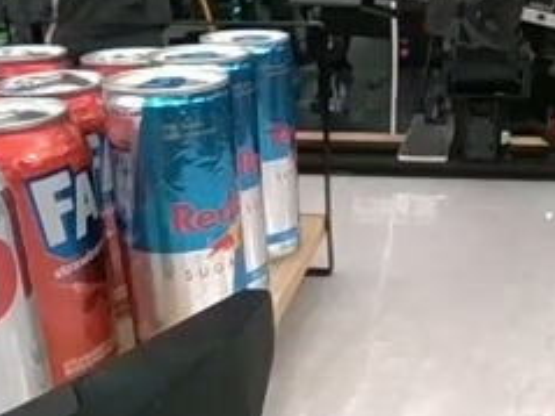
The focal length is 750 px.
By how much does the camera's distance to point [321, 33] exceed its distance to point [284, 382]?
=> 69.1 cm
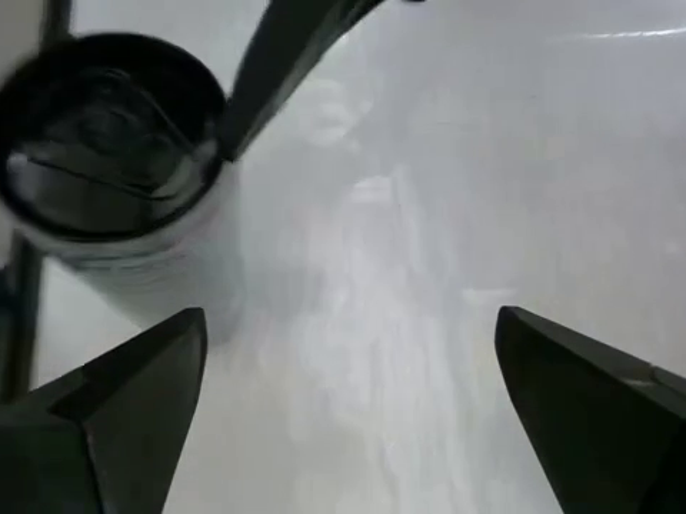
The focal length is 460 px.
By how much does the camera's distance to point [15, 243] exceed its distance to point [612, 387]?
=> 16.6 cm
